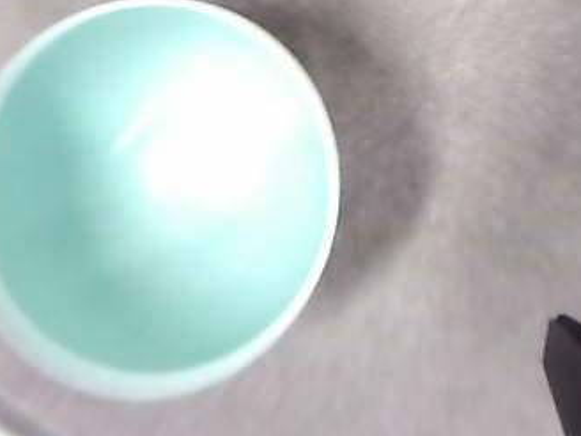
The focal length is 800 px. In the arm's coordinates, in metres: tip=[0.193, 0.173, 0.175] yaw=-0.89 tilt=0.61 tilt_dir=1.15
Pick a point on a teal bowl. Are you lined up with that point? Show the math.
Teal bowl: at (151, 194)
Going straight down, the gripper lands at: (390, 311)
Error right in the picture ≈ -0.085 m
Error up in the picture ≈ 0.041 m
Picture right, in the arm's axes = (cos(yaw), sin(yaw)) = (cos(-0.89), sin(-0.89)) = (0.629, -0.777)
Picture up, in the arm's axes = (-sin(yaw), cos(yaw)) = (0.777, 0.629)
Move = error right × picture right + error up × picture up = -0.085 × (0.629, -0.777) + 0.041 × (0.777, 0.629) = (-0.022, 0.092) m
Target = tip + move = (0.193, 0.173) + (-0.022, 0.092) = (0.171, 0.265) m
Length of the move = √((-0.022)² + 0.092²) = 0.095 m
Lined up (within 0.02 m)? 0.095 ≥ 0.02, so no
